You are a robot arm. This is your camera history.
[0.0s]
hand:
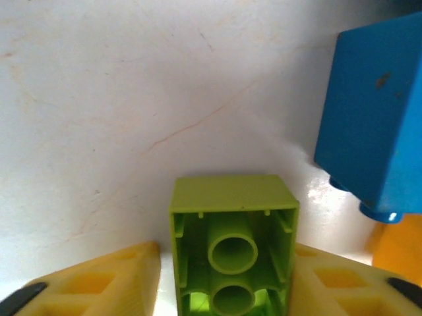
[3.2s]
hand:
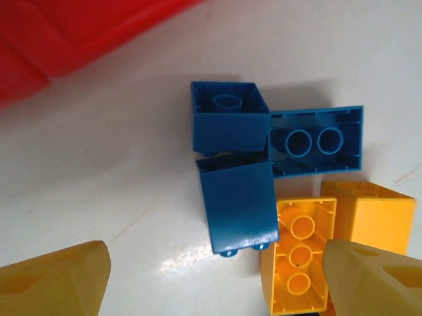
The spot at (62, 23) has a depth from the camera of 8.5cm.
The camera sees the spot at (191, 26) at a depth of 12.8cm.
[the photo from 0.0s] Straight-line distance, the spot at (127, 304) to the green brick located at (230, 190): 3.9cm.
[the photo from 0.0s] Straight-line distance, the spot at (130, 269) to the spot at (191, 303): 3.1cm.
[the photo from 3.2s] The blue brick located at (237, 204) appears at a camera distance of 11.3cm.
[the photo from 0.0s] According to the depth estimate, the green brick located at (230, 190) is 7.2cm from the camera.
